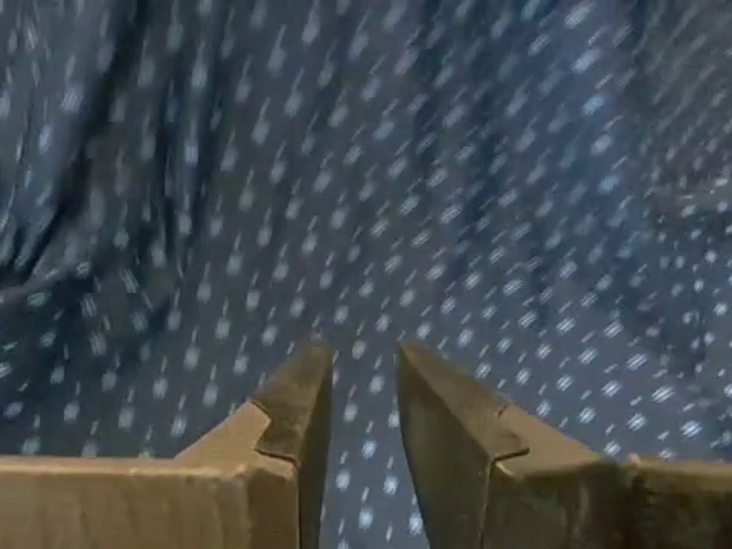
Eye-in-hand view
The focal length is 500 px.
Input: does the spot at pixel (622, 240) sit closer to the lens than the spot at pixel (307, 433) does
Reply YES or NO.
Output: NO
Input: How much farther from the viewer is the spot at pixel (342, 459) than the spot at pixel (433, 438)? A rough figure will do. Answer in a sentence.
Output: The difference in camera distance, the spot at pixel (342, 459) minus the spot at pixel (433, 438), is 11 cm.
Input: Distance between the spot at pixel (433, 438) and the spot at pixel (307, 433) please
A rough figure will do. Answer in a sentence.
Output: The real-world distance between the spot at pixel (433, 438) and the spot at pixel (307, 433) is approximately 2 cm.
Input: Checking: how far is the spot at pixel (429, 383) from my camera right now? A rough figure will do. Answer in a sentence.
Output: The spot at pixel (429, 383) is at a depth of 8 cm.
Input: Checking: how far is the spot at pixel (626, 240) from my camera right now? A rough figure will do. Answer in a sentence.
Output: Looking through the camera, the spot at pixel (626, 240) is about 22 cm away.
